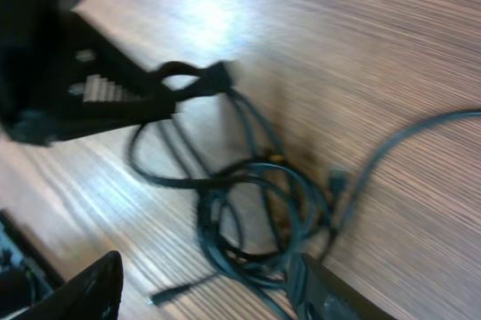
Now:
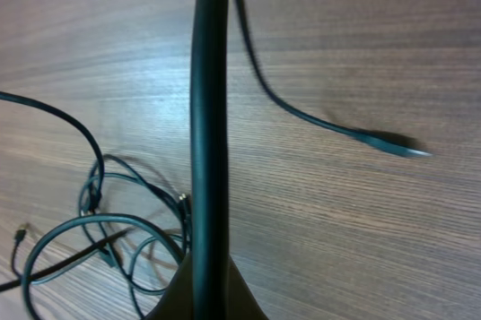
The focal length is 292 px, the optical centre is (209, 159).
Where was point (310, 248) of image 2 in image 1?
[428, 247]
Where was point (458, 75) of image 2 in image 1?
out of view
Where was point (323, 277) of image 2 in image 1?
[428, 281]
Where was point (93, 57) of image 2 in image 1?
out of view
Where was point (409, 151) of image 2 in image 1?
out of view
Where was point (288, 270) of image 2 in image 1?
[386, 258]
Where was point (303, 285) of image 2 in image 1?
[397, 280]
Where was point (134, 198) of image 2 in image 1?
[218, 115]
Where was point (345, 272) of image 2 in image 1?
[462, 286]
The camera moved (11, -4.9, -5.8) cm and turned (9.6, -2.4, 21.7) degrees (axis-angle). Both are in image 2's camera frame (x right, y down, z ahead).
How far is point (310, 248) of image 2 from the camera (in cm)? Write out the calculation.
Match in image 1: (428, 247)
Lens distortion: small
Without the rotation = (428, 247) rotated by (-9.6, 2.4, -21.7) degrees = (486, 207)
Parallax in x = 486 − 310 = 176 px
Pixels from centre = 486 − 209 = 277 px
Depth = (focal length × move right − pixels from centre × move ahead) ÷ parallax = (292 × 11 − 277 × (-5.8)) ÷ 176 = (3212 − (-1606.6)) ÷ 176 = 4818.6 ÷ 176 = 27.4 cm
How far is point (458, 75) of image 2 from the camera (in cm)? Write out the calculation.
Match in image 1: out of view, so can't triangulate
Estimated depth ≈ 21.3 cm
